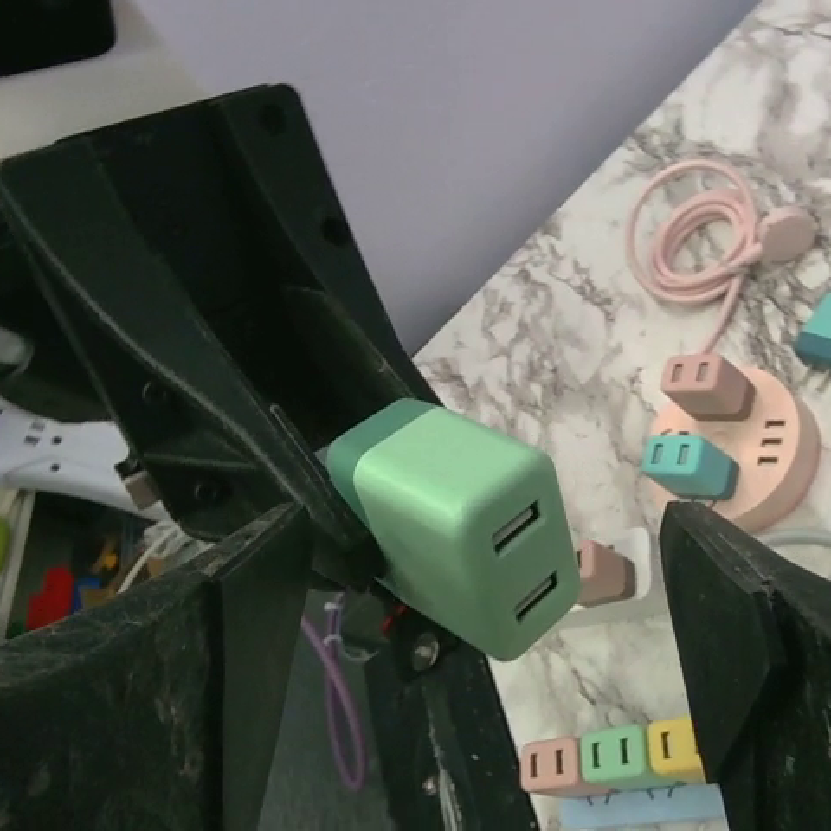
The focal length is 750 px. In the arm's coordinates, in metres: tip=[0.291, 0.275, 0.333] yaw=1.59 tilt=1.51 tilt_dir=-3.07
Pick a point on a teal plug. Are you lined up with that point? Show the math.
Teal plug: pixel (449, 489)
Spot straight below the gripper: (488, 512)
Error right in the image ~ 0.007 m (measured in the arm's xy plane; from this camera angle, the point appears left of the landing spot)
Error up in the image ~ -0.005 m (measured in the arm's xy plane; from this camera angle, the point appears above the landing spot)
Image right, in the arm's axes = (cos(yaw), sin(yaw)) = (cos(1.59), sin(1.59)) = (-0.019, 1.000)
Image up, in the arm's axes = (-sin(yaw), cos(yaw)) = (-1.000, -0.019)
Move = error right * image right + error up * image up = 0.007 * (-0.019, 1.000) + (-0.005) * (-1.000, -0.019) = (0.005, 0.007) m
New position = tip + move = (0.291, 0.275) + (0.005, 0.007) = (0.296, 0.282) m
Length of the move = sqrt(0.005**2 + 0.007**2) = 0.009 m
Lined up (within 0.02 m)? 0.009 < 0.02, so yes
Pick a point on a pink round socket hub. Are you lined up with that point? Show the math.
Pink round socket hub: pixel (764, 437)
Spot straight below the gripper: (488, 512)
Error right in the image ~ -0.038 m (measured in the arm's xy plane; from this camera angle, the point appears right of the landing spot)
Error up in the image ~ 0.180 m
Image right, in the arm's axes = (cos(yaw), sin(yaw)) = (cos(1.59), sin(1.59)) = (-0.019, 1.000)
Image up, in the arm's axes = (-sin(yaw), cos(yaw)) = (-1.000, -0.019)
Move = error right * image right + error up * image up = -0.038 * (-0.019, 1.000) + 0.180 * (-1.000, -0.019) = (-0.179, -0.041) m
New position = tip + move = (0.291, 0.275) + (-0.179, -0.041) = (0.112, 0.234) m
Length of the move = sqrt((-0.179)**2 + (-0.041)**2) = 0.184 m
Lined up (within 0.02 m)? 0.184 >= 0.02, so no
